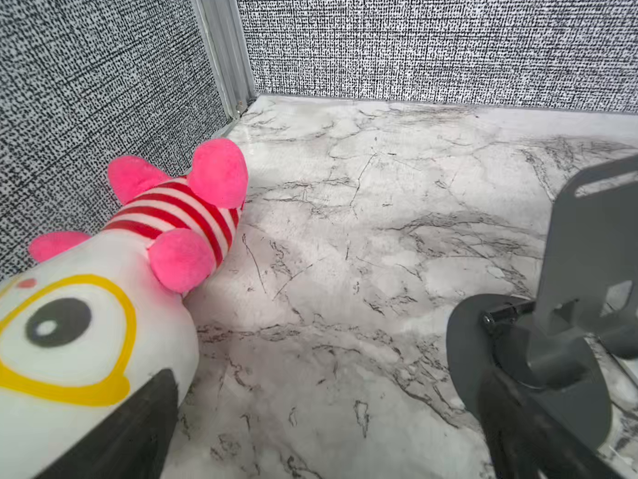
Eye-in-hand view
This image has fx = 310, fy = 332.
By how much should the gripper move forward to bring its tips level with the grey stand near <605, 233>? 3.4 cm
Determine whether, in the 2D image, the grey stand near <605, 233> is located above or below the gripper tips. above
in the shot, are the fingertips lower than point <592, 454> no
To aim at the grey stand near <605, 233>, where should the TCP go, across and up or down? right by 10.3 cm, up by 3.1 cm
